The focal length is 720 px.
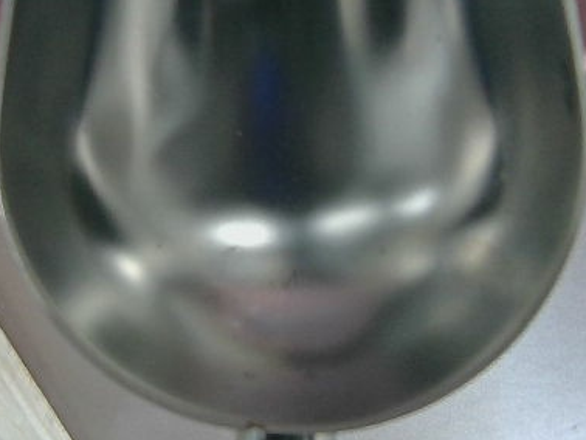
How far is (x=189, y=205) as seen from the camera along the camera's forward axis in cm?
12.3

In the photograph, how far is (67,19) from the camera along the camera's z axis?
0.395 ft

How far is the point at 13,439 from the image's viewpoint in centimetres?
37.0

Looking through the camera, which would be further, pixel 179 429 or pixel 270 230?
pixel 179 429

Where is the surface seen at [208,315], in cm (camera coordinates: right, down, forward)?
(-1.4, 1.6, 12.2)

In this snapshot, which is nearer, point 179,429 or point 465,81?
point 465,81

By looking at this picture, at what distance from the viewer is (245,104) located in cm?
12.4

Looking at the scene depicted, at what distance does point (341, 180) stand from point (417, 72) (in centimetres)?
2.3

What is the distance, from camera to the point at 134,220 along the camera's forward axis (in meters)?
0.122

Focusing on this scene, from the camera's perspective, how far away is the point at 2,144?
11.8 centimetres

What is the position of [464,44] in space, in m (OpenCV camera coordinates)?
(0.030, -0.031, 0.128)

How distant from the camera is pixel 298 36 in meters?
0.125

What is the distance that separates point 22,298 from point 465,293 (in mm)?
248

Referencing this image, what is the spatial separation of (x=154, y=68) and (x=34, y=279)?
0.043 meters

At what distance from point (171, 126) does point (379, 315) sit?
0.159 feet

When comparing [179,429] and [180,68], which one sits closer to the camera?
[180,68]

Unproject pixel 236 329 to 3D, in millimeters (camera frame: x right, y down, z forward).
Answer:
(-10, 18, 122)

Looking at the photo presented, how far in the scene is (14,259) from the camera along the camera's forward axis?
30.9 centimetres

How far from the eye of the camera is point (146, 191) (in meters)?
0.122

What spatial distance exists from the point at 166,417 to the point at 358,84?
29.9 centimetres
